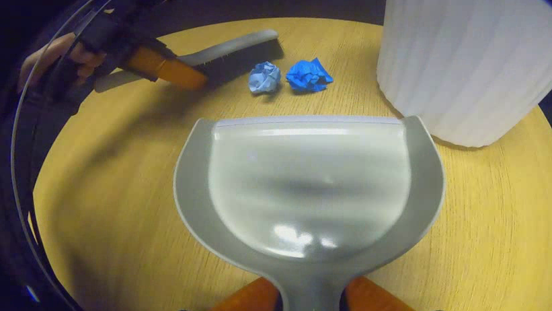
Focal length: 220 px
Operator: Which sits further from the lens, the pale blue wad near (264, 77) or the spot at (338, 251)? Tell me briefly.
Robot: It's the pale blue wad near (264, 77).
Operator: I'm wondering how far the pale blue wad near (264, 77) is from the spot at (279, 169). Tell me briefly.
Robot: About 5.3 in, straight-line.
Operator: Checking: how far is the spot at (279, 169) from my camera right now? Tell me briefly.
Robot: Around 7.5 in.
